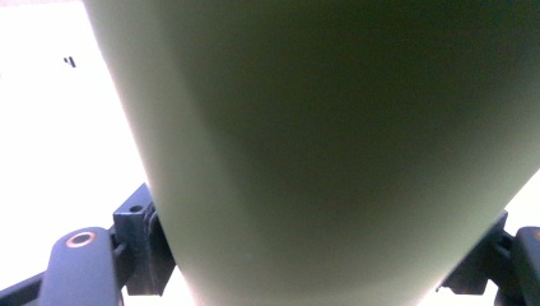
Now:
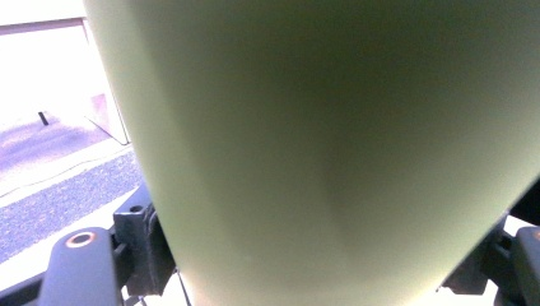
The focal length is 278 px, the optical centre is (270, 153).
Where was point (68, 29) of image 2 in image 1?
out of view
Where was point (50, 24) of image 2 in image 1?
out of view
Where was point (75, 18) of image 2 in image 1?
out of view
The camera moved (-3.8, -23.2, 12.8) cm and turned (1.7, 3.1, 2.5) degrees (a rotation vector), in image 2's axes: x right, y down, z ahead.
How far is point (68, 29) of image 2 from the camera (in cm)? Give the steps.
Match in image 1: out of view, so can't triangulate
Depth ≈ 123.6 cm
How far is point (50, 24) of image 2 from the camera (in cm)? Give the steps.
Match in image 1: out of view, so can't triangulate
Depth ≈ 118.7 cm
